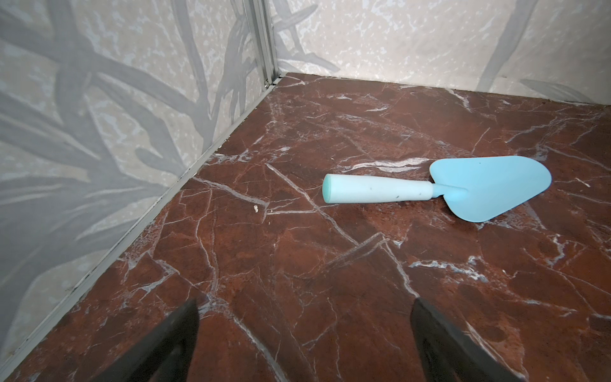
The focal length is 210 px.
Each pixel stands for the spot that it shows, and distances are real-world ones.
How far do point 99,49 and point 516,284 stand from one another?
0.418 meters

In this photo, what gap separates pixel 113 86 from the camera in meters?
0.231

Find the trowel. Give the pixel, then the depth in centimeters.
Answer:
(489,187), 19.9 centimeters

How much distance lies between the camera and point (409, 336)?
14.5 centimetres

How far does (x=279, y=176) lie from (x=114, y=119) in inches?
7.57

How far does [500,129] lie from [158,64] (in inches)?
17.14

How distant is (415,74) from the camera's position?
14.77 inches

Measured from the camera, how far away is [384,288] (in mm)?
165

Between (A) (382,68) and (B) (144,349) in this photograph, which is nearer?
(B) (144,349)

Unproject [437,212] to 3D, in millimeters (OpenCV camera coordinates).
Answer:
(125, 20, 202)

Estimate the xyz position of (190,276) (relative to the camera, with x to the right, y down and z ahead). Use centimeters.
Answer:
(-9.7, 6.9, 18.3)

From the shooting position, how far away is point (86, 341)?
159 mm

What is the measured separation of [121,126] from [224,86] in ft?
0.583

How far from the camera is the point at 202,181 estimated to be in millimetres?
252

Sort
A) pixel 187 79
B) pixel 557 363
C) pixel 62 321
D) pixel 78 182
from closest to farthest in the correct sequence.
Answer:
pixel 557 363
pixel 62 321
pixel 78 182
pixel 187 79

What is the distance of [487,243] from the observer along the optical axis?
18.0 centimetres

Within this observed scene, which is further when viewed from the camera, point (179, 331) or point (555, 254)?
point (555, 254)

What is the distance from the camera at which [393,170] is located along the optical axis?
9.45 inches
